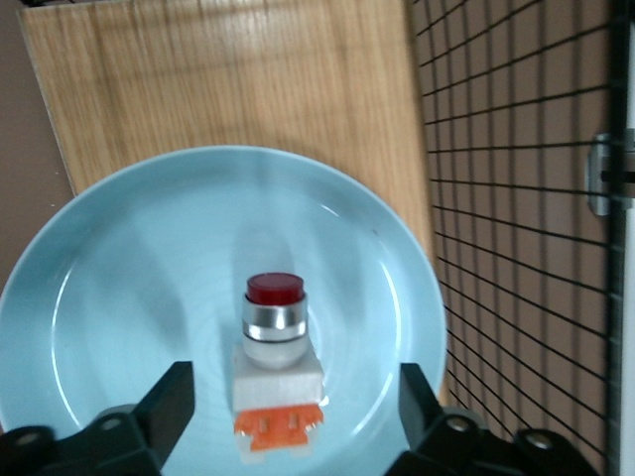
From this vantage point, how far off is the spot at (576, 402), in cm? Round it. Estimated at 12 centimeters.
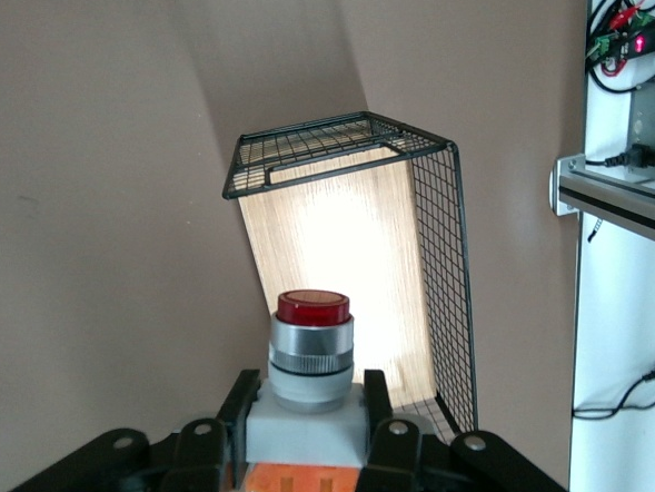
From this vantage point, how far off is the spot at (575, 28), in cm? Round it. Estimated at 51 centimeters.
